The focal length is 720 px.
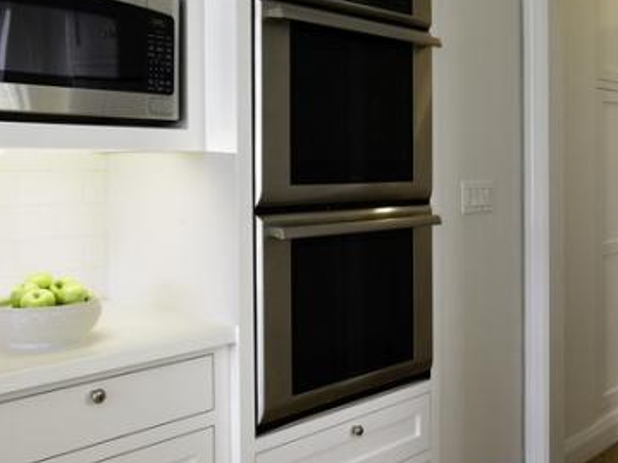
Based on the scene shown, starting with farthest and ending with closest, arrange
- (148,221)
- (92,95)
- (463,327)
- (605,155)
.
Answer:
(605,155), (463,327), (148,221), (92,95)

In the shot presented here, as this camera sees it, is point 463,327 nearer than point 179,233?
No

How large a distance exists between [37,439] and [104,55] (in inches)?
32.7

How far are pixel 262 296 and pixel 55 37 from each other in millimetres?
754

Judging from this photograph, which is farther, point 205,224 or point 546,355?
point 546,355

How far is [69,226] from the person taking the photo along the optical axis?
2.16 meters

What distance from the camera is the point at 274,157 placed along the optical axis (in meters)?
1.77

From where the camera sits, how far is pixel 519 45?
9.12 feet

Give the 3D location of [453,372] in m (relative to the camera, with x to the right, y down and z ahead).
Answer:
(0.51, 0.49, 2.54)

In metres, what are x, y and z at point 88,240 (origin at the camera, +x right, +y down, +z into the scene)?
(-0.65, 0.02, 2.21)

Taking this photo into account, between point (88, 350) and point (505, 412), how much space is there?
177 centimetres

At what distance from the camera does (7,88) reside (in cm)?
152

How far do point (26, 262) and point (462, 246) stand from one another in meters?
1.41

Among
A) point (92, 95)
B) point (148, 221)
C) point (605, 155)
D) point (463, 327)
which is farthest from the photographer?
point (605, 155)

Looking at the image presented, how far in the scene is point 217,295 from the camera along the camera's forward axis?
5.97ft

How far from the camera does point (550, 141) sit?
2773 millimetres

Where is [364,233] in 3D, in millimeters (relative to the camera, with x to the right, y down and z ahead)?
(155, 4, 2009)

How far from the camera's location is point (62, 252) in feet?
7.04

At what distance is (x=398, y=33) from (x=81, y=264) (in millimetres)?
1147

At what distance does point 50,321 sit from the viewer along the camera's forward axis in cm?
160

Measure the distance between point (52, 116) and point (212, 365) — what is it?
689mm

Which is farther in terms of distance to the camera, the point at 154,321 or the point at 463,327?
the point at 463,327

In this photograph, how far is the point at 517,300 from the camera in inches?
112
